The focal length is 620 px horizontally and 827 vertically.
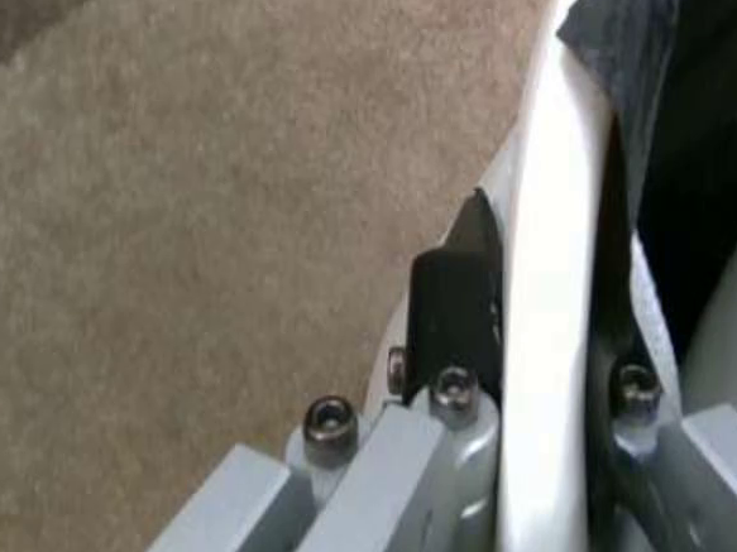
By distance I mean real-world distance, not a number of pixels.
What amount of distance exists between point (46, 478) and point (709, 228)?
34.4 centimetres

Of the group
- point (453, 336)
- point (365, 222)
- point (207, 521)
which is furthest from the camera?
point (365, 222)

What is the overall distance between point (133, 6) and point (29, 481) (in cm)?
24.3

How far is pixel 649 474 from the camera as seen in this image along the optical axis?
83mm

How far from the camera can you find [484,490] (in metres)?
0.088

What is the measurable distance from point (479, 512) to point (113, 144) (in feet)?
1.269

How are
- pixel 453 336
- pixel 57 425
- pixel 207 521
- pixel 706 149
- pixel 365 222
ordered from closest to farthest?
pixel 207 521 < pixel 453 336 < pixel 706 149 < pixel 57 425 < pixel 365 222

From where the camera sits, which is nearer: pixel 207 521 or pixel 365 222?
pixel 207 521

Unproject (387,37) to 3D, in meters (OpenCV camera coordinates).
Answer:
(0.015, -0.136, 0.463)

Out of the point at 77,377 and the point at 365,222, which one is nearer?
the point at 77,377

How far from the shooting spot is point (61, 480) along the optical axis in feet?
1.180

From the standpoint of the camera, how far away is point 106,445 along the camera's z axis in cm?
36.6

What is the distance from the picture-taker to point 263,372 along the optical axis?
0.384m

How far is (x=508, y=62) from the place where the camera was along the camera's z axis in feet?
1.529

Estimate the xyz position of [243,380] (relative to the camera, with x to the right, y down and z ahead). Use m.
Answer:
(-0.073, 0.046, 0.382)

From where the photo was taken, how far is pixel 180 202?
1.349ft

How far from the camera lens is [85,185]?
40.9 cm

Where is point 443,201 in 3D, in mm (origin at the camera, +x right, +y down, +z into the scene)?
(53, -39, 427)

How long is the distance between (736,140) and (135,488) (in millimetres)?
324

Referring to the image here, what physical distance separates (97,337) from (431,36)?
27.6cm

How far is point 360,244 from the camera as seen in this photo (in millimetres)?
413

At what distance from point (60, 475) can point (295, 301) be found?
0.144 m
